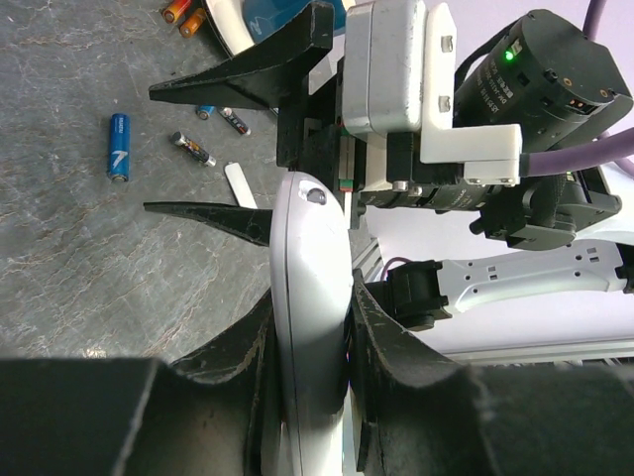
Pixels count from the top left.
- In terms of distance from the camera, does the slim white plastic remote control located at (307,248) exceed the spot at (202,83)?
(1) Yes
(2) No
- 2
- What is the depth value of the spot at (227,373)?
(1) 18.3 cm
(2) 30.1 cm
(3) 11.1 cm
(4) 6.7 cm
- 4
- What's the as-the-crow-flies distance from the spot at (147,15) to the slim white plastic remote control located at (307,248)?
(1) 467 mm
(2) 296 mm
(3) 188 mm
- 2
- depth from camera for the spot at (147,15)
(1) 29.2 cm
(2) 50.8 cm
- 1
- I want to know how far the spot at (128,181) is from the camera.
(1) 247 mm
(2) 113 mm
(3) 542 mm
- 1
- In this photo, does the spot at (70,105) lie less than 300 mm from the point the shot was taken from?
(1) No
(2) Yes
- 2
